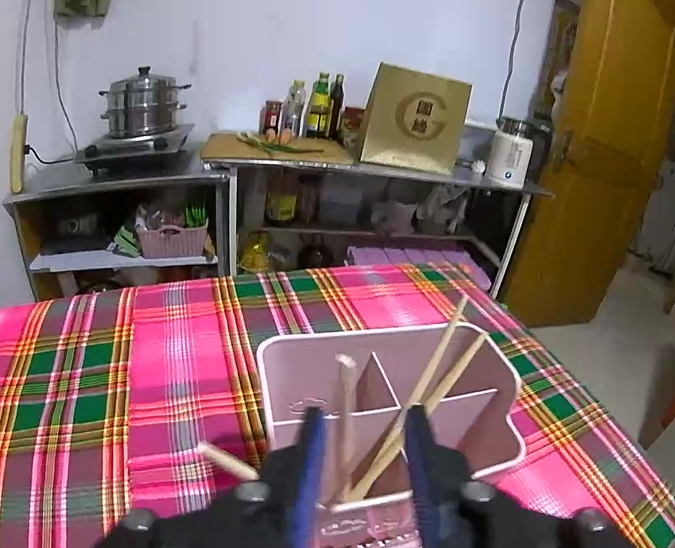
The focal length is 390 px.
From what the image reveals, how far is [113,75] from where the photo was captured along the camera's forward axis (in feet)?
3.747

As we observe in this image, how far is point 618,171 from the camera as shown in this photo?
1.367 m

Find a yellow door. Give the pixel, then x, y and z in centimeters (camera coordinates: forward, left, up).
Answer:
[618, 109], at (119.3, -115.6, 74.5)

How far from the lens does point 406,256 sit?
1503 mm

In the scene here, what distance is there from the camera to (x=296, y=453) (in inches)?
3.60

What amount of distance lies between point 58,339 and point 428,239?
144.6 cm

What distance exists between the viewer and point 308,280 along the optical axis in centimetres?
54.0

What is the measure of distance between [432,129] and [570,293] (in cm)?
120.3

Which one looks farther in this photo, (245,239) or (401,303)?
(245,239)

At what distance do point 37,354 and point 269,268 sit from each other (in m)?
1.136

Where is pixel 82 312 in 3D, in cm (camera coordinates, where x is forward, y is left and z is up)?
(41.2, 32.9, -3.9)

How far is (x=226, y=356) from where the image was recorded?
389 millimetres

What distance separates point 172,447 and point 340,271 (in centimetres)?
36.2

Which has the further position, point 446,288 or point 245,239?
point 245,239

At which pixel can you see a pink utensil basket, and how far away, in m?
[493,390], 0.219 m

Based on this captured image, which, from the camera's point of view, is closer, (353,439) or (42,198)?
(353,439)

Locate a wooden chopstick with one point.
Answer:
(346, 421)

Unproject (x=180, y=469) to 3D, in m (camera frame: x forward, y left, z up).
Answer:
(0.264, 0.131, -0.154)

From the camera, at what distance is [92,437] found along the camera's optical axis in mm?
269

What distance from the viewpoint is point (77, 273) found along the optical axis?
3.923 ft
